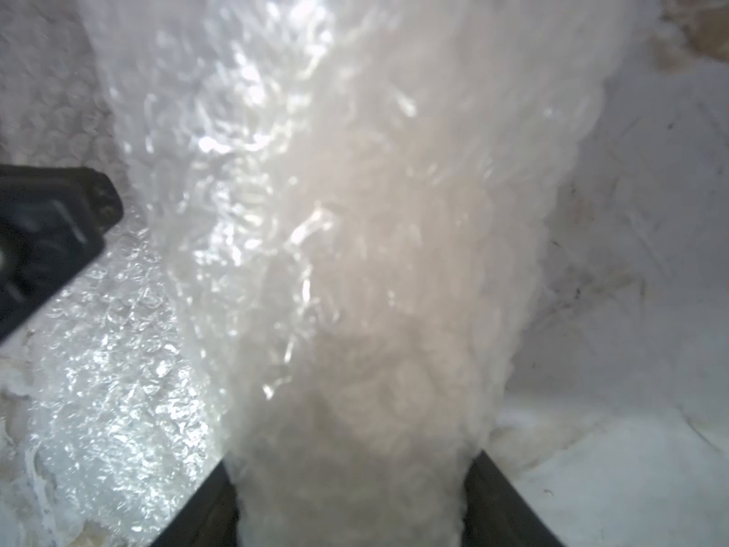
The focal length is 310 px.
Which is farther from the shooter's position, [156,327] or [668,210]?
[156,327]

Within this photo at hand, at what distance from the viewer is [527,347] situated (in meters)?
0.114

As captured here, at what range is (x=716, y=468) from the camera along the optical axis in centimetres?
11.1

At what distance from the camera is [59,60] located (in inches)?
4.83

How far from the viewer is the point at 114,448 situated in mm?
156

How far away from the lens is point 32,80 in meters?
0.126

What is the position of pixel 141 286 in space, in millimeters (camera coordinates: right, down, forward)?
(-101, 5, 135)

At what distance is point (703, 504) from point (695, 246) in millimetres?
88

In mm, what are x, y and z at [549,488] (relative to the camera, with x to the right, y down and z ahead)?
(72, 79, 122)

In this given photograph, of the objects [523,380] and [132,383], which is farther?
[132,383]

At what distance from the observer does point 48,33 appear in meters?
0.121

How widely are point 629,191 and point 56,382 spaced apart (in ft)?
0.866

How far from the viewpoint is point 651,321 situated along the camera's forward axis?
10.6 centimetres

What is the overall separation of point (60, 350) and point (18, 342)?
2.8 centimetres

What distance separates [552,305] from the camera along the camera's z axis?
0.362 ft

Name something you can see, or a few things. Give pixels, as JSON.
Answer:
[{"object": "cream-white vase", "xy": [350, 237]}]

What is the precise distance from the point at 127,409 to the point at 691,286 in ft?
0.781

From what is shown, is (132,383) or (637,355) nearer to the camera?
(637,355)
